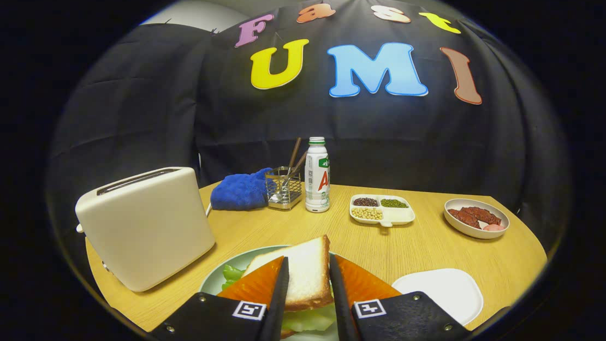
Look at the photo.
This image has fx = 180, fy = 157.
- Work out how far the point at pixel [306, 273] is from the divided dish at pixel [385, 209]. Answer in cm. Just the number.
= 34.7
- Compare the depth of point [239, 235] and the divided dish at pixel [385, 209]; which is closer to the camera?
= point [239, 235]
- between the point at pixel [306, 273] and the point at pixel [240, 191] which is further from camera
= point at pixel [240, 191]
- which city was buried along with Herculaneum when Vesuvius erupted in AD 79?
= Pompeii was buried in that eruption.
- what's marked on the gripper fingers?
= Each finger has a black and white square fiducial-style marker on it.
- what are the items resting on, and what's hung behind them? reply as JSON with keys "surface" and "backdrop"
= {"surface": "light wooden table", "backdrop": "black cloth"}
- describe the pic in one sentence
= A two-fingered gripper is at a sandwich on a plate, with a toaster, a bottle, a blue cloth-like item and dishes of food set around a table.
